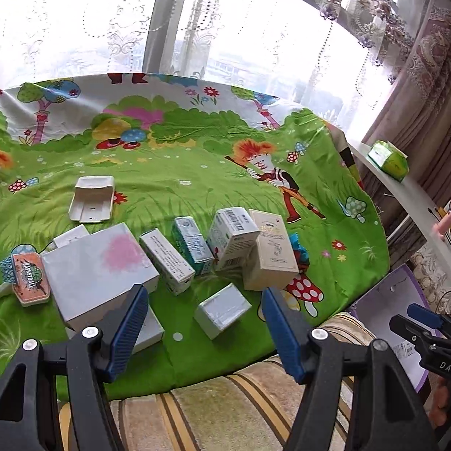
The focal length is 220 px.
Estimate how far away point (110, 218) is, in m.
0.30
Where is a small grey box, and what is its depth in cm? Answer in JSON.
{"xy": [221, 315], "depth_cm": 20.0}
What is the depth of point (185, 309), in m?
0.24
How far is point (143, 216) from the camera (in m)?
0.31
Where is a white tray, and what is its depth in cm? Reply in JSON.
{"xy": [92, 198], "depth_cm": 30.3}
